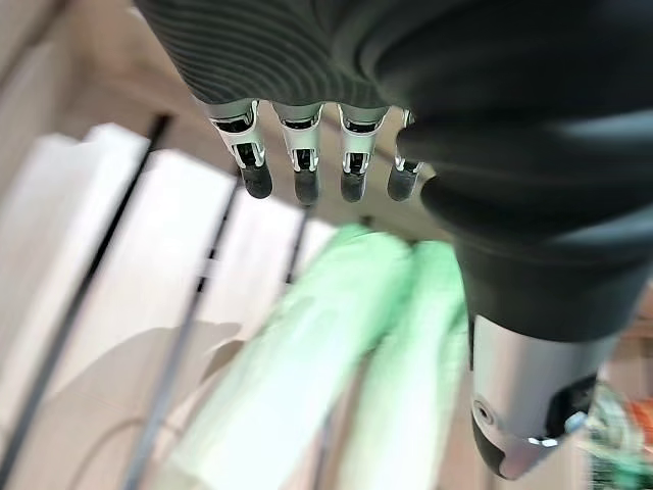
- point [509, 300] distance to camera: 63 mm.
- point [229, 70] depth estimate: 77 mm.
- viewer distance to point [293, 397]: 239 mm.
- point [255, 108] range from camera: 120 mm.
